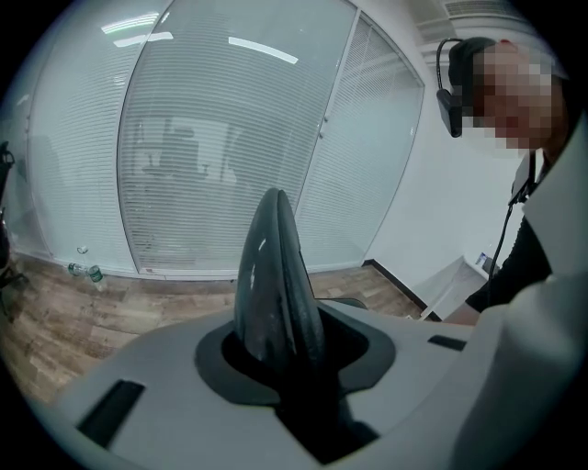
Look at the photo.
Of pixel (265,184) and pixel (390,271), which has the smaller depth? pixel (265,184)
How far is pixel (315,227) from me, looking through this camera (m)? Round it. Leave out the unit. 1.12
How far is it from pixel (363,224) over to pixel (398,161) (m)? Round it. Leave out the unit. 0.80
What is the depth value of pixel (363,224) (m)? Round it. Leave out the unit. 1.37
